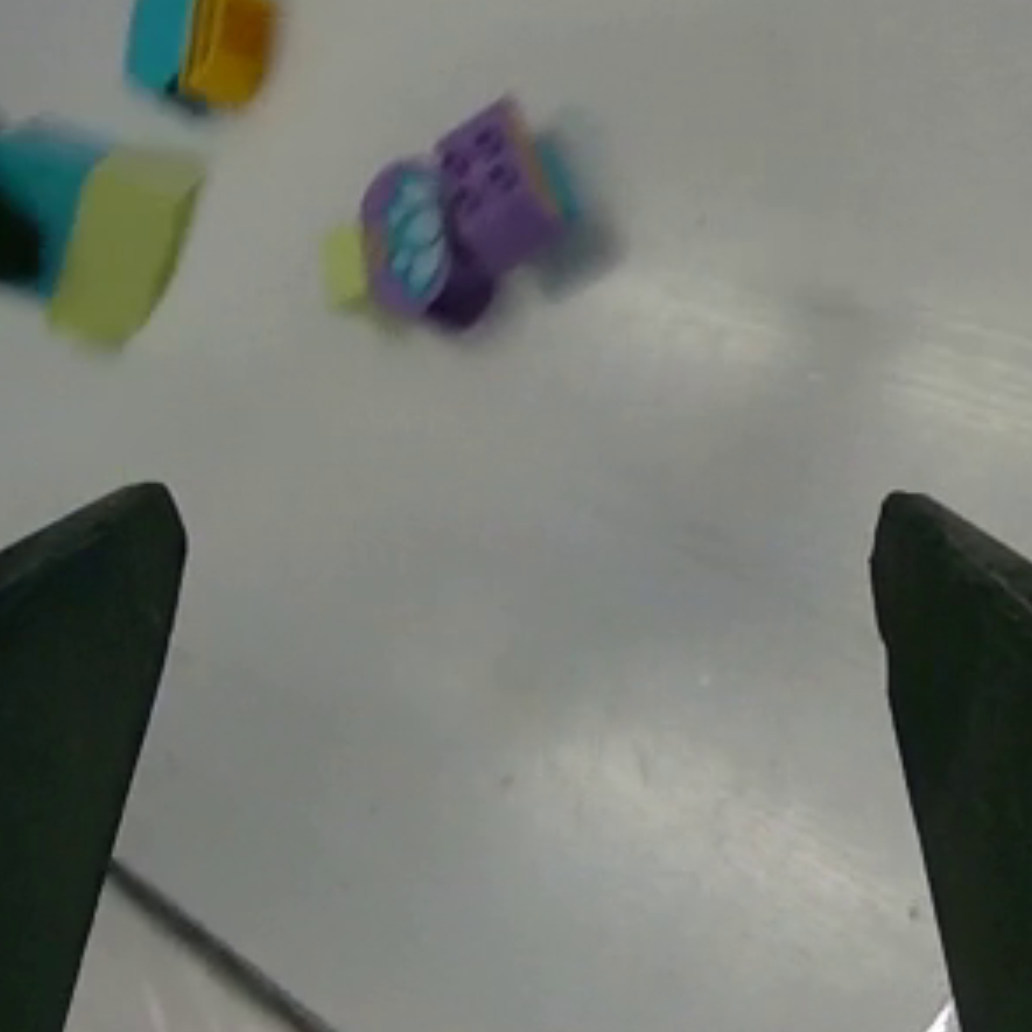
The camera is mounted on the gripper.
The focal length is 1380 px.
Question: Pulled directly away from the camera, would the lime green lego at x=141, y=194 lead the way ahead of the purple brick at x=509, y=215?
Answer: no

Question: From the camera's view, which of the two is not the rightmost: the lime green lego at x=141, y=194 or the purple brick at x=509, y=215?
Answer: the lime green lego

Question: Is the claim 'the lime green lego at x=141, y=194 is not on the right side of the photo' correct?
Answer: yes

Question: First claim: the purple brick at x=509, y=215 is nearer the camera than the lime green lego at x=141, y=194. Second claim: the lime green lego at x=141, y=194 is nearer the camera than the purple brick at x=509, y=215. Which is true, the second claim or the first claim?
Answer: the second claim

